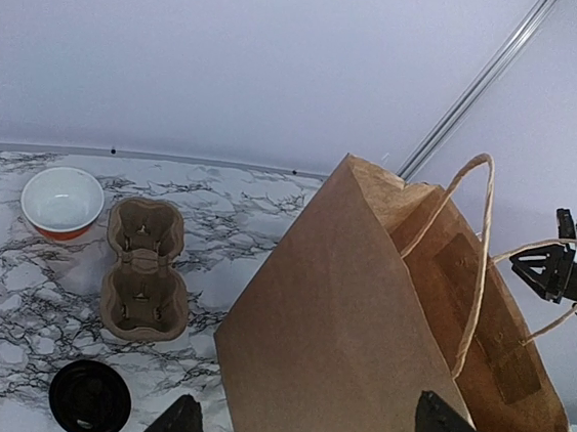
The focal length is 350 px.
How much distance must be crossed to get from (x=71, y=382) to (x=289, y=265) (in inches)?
10.60

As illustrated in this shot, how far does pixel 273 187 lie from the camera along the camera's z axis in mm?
710

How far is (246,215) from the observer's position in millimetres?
618

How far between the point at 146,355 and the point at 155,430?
34.8cm

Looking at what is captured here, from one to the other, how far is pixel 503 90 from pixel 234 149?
0.680 meters

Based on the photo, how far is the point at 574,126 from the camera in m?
0.571

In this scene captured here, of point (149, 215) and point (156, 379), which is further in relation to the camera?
point (149, 215)

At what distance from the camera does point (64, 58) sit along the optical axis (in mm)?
425

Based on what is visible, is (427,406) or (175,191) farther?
(175,191)

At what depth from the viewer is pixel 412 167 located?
94.4 centimetres

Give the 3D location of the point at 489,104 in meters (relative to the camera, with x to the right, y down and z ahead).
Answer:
(0.512, -0.293, 0.758)

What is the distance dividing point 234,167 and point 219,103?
5.46 inches

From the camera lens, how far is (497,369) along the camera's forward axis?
224 mm

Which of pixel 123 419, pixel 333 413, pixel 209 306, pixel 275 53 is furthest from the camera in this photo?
pixel 275 53

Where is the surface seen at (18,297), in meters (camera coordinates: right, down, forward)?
(-0.332, 0.094, 0.328)

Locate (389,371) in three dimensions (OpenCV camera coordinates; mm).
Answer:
(57, 87, 176)

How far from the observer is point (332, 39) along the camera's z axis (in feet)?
1.895

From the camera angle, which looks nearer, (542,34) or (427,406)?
(427,406)

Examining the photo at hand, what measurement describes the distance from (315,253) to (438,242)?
0.121 meters

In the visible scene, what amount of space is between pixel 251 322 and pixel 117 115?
440 millimetres

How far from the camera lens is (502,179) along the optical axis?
729 millimetres

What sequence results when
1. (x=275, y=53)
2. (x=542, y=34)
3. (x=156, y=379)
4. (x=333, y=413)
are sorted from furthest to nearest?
(x=542, y=34) > (x=275, y=53) > (x=156, y=379) > (x=333, y=413)

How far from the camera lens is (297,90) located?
646 millimetres
